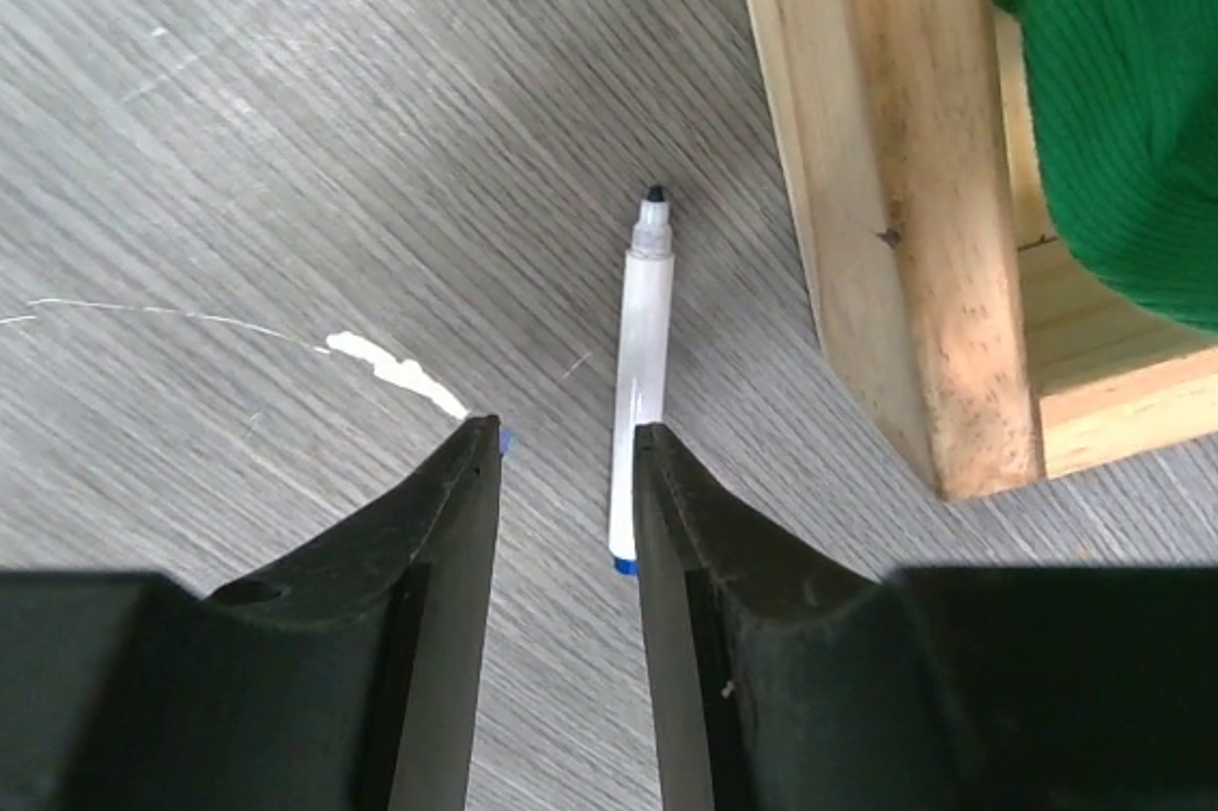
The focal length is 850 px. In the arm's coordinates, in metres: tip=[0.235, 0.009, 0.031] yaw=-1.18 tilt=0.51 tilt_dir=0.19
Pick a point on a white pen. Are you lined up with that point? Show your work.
White pen: at (646, 293)
Where the gripper would land: (551, 379)
Error right in the image ≈ 0.017 m
Error up in the image ≈ 0.021 m
Image right, in the arm's axes = (cos(yaw), sin(yaw)) = (cos(-1.18), sin(-1.18)) = (0.381, -0.925)
Image up, in the arm's axes = (-sin(yaw), cos(yaw)) = (0.925, 0.381)
Move = error right * image right + error up * image up = 0.017 * (0.381, -0.925) + 0.021 * (0.925, 0.381) = (0.026, -0.008) m
New position = tip + move = (0.235, 0.009) + (0.026, -0.008) = (0.261, 0.001) m
Length of the move = sqrt(0.026^2 + (-0.008)^2) = 0.027 m
Lined up (within 0.02 m)? 0.027 >= 0.02, so no
